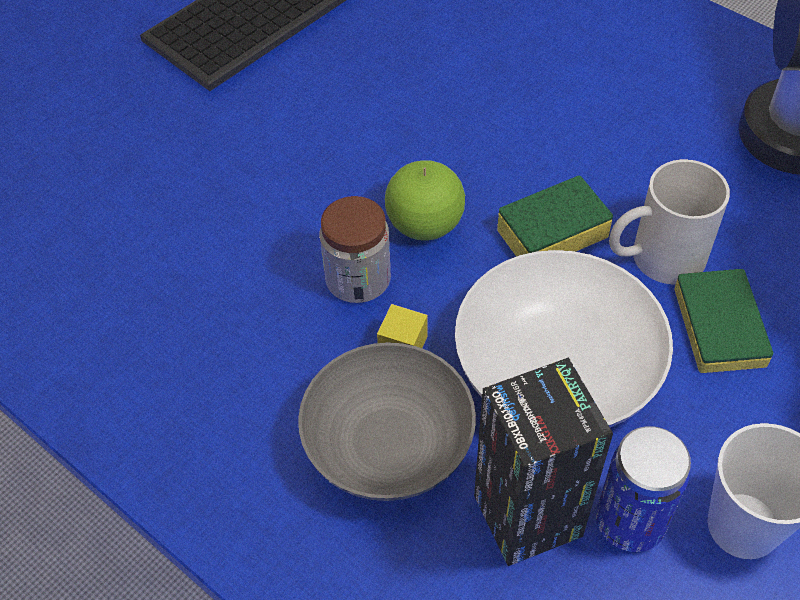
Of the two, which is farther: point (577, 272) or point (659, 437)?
point (577, 272)

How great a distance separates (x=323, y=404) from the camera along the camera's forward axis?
98.0 cm

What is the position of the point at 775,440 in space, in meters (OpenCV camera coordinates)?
(0.309, 0.116, 0.877)

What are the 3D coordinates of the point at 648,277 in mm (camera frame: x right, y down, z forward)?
(253, -23, 1085)

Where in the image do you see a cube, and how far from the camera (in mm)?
(403, 327), 1010 mm

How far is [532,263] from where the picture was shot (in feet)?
3.428

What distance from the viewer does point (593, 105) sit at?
4.036 feet

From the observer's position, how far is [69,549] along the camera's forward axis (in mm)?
1877

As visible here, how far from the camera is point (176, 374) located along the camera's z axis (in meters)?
1.029

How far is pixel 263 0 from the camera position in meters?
1.327

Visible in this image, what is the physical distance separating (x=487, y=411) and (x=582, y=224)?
340mm

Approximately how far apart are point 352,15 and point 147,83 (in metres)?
0.268

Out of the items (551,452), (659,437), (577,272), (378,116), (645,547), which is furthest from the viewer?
(378,116)

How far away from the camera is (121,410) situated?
39.64 inches

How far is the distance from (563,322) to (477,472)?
0.213 m

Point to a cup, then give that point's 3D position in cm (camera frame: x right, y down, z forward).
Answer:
(758, 486), at (31.1, 16.2, 92.4)

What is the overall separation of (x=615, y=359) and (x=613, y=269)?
0.087m

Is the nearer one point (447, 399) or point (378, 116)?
point (447, 399)

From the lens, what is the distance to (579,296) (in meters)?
1.052
